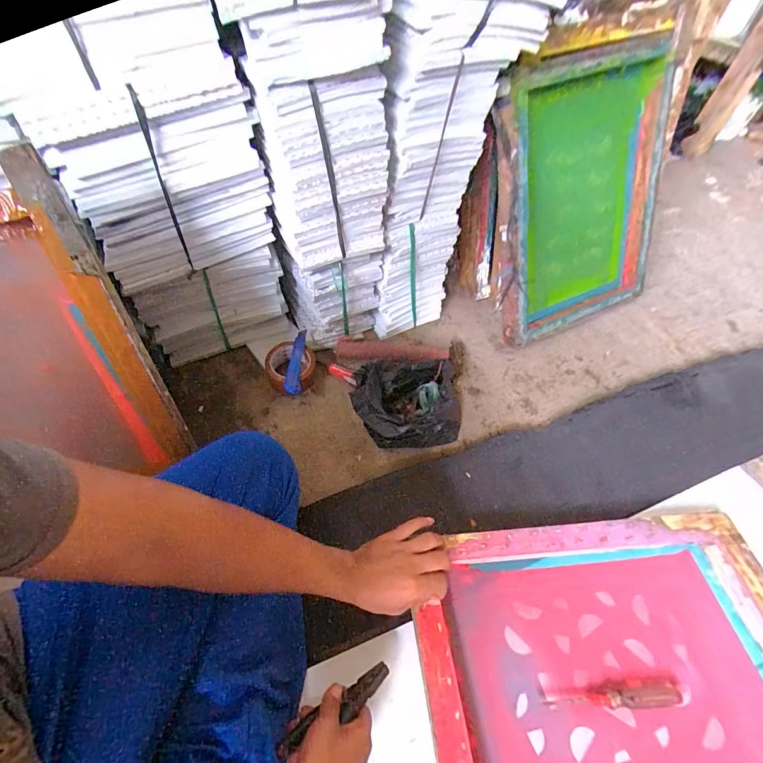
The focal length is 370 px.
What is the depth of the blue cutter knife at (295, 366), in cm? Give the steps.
Opposite edges: (300, 331), (295, 395)
True span across the line of sight ≈ 13.5 cm
Span in pixels = √((300 - 295)² + (395 - 331)²) = 64 px
Depth = focal length × true span / span in pixels = 370 × 13.5 / 64 = 78.0 cm
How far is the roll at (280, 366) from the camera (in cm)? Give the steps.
Opposite edges: (287, 340), (286, 394)
True span across the line of sight ≈ 11.3 cm
Span in pixels = √((287 - 286)² + (394 - 340)²) = 54 px
Depth = focal length × true span / span in pixels = 370 × 11.3 / 54 = 77.4 cm
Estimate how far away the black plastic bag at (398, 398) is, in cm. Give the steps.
Opposite edges: (351, 404), (461, 404)
True span across the line of sight ≈ 19.9 cm
Span in pixels = 461 - 351 = 110 px
Depth = focal length × true span / span in pixels = 370 × 19.9 / 110 = 66.9 cm
